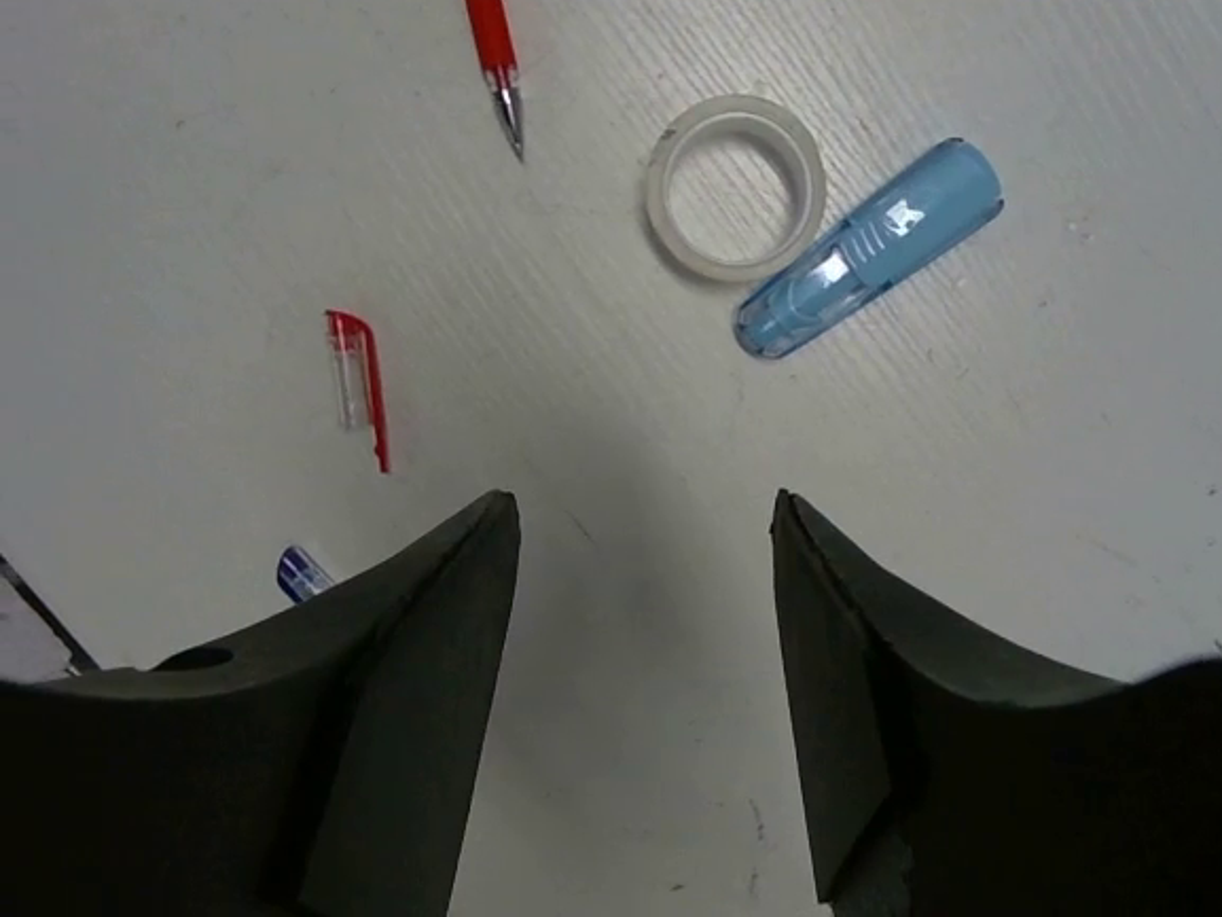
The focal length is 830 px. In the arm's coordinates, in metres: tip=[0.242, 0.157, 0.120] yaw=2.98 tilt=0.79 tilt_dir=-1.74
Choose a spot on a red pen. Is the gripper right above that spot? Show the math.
Red pen: pixel (488, 15)
Going straight down, the gripper lands at: (656, 439)
Error right in the image ≈ -0.048 m
Error up in the image ≈ 0.123 m
Image right, in the arm's axes = (cos(yaw), sin(yaw)) = (cos(2.98), sin(2.98)) = (-0.987, 0.161)
Image up, in the arm's axes = (-sin(yaw), cos(yaw)) = (-0.161, -0.987)
Move = error right · image right + error up · image up = -0.048 · (-0.987, 0.161) + 0.123 · (-0.161, -0.987) = (0.028, -0.129) m
New position = tip + move = (0.242, 0.157) + (0.028, -0.129) = (0.270, 0.028) m
Length of the move = √(0.028² + (-0.129)²) = 0.132 m
Lined up (within 0.02 m)? 0.132 ≥ 0.02, so no
